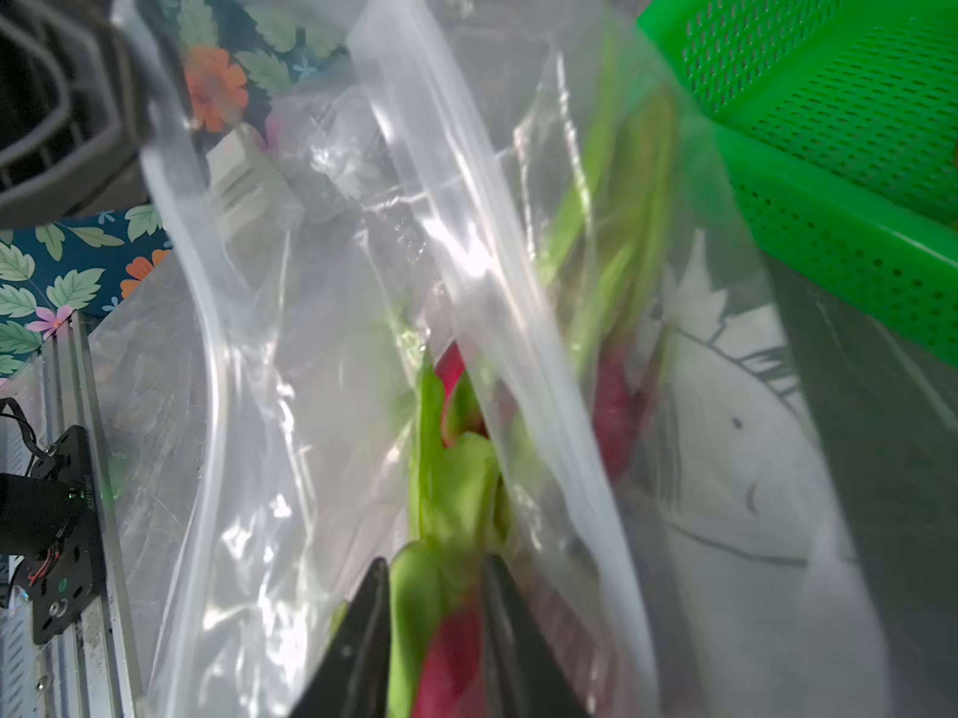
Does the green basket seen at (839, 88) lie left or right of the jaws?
right
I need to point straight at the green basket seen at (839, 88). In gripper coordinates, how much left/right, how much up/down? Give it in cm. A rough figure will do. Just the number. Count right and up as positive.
[28, 11]
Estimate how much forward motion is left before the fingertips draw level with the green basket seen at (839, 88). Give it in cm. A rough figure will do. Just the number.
26
